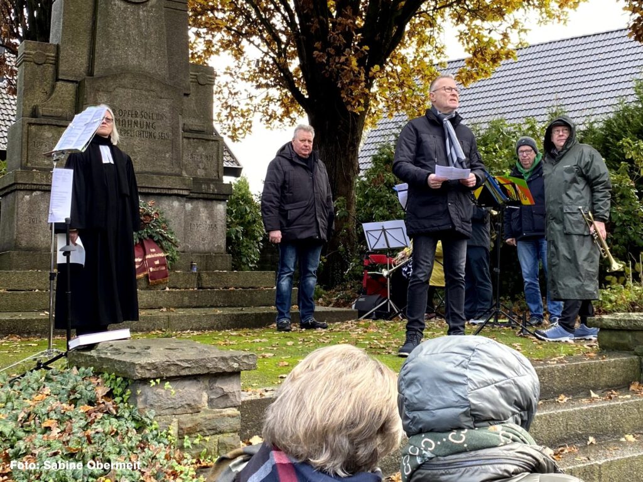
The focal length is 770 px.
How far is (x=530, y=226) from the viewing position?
9203 mm

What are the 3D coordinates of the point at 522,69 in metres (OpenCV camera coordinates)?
(6.58, -5.63, 25.34)

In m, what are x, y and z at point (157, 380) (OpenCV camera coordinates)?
(-0.83, 0.71, 3.93)

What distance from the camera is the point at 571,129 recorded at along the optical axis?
7.84 metres

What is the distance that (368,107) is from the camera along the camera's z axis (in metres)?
15.2

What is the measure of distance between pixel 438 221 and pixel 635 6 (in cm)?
644

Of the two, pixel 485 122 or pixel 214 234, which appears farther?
pixel 485 122

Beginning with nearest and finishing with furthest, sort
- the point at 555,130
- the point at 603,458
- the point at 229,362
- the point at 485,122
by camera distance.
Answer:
the point at 229,362
the point at 603,458
the point at 555,130
the point at 485,122

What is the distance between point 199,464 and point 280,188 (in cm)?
507

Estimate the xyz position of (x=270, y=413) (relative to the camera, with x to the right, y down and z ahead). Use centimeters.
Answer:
(-13, 45, 200)

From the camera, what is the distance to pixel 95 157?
644cm

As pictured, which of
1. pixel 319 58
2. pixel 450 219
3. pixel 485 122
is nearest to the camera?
pixel 450 219

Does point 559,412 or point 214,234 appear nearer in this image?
point 559,412

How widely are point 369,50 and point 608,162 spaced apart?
5.03m

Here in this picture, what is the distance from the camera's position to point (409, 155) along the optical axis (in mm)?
6340

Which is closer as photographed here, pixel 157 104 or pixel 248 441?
pixel 248 441

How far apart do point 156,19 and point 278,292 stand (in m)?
4.71

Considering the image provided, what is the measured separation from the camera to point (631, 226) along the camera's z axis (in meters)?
11.5

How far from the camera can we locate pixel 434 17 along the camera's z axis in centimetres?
1694

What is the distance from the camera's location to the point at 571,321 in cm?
775

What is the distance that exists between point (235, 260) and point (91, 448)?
12999 millimetres

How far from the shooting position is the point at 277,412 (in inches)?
77.2

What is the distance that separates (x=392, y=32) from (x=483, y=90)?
1136 centimetres
